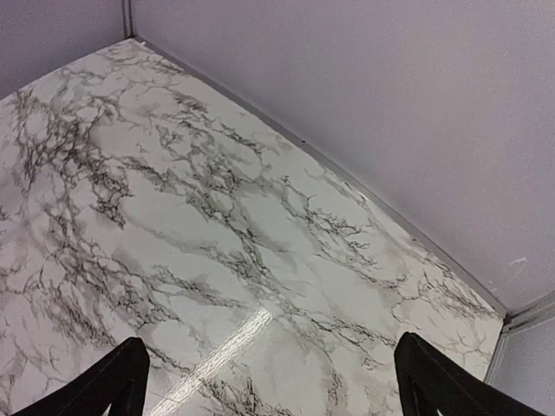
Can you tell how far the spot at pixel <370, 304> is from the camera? 378 mm
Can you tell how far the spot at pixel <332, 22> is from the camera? 374 mm
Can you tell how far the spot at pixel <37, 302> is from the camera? 293 mm
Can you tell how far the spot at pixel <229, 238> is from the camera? 401 mm
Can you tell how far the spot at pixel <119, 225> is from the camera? 381 mm
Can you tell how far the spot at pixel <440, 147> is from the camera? 376 mm
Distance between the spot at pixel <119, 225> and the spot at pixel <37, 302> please 160 mm
